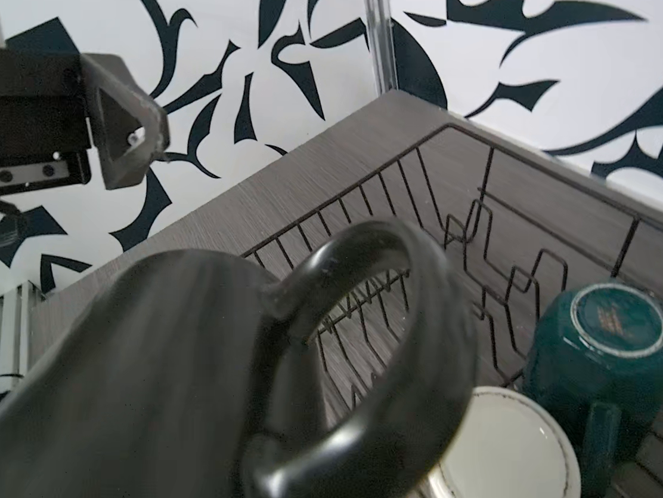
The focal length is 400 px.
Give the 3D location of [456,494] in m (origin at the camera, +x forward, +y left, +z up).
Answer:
(0.225, -0.069, -0.128)

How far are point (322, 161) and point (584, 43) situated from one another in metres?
0.38

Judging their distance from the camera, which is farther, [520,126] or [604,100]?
[520,126]

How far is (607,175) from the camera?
0.52m

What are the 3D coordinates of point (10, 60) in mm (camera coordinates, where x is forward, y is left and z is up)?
(184, 150, 82)

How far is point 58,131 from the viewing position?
20.9 centimetres

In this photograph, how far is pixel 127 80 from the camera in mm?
189

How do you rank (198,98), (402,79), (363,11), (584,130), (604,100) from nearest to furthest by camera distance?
(604,100)
(584,130)
(198,98)
(363,11)
(402,79)

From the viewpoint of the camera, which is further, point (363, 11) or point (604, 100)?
point (363, 11)

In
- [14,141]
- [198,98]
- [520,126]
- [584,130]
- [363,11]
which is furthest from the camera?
[363,11]

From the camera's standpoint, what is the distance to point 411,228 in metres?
0.07

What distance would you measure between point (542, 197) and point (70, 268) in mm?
739

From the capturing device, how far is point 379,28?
29.13 inches

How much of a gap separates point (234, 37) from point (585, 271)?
58.4 cm

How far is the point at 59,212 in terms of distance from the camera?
0.63m

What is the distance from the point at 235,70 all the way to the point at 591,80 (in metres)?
0.51

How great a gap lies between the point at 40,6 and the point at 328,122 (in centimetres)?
47.9

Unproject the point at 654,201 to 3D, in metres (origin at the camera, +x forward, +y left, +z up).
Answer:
(0.483, -0.383, 0.052)

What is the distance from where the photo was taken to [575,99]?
0.51 meters

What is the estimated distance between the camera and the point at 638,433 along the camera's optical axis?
0.804 ft

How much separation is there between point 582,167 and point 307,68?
47.3cm

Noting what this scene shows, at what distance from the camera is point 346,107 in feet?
2.68
